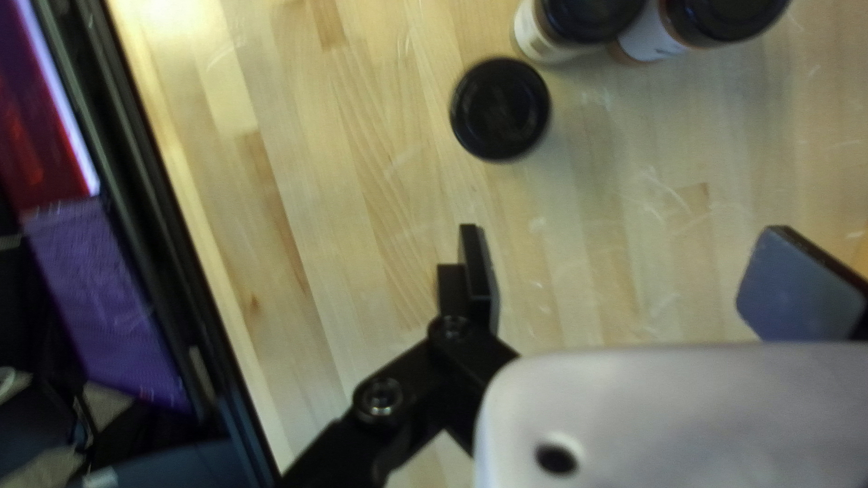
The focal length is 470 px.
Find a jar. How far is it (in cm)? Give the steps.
Location: (500, 111)
Endpoints: (500, 57), (500, 161)
Apparent span = 161 - 57 = 104 px
True span ~ 4.4 cm
Depth = focal length * true span / apparent span = 470 * 4.4 / 104 = 19.9 cm
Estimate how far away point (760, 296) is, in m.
0.148
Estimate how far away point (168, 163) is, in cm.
32.8
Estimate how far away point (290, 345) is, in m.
0.356
